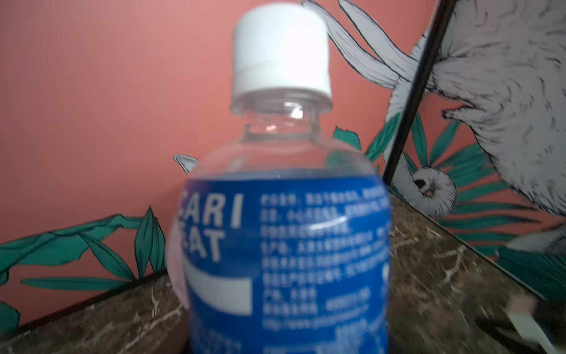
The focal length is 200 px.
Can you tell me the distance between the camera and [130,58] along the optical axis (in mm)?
334

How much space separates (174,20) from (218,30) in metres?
0.073

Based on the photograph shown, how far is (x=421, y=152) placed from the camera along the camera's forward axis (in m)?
0.700

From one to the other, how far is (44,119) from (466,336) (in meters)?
0.868

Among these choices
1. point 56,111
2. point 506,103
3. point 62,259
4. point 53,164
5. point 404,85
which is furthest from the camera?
point 404,85

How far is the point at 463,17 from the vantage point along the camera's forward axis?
52.0cm

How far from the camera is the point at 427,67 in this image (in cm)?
61.0

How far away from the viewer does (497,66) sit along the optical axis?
1.595ft

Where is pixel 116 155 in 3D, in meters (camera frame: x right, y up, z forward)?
(-0.312, 0.027, 0.386)

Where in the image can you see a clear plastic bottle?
(284, 245)

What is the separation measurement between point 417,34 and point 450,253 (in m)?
0.590

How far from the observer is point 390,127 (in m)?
0.712

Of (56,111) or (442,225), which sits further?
(442,225)

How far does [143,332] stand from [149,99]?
0.452m

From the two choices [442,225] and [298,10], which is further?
[442,225]

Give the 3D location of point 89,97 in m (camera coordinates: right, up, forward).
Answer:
(-0.315, 0.114, 0.333)

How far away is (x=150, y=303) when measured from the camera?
18.39 inches

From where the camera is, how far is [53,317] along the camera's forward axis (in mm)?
457
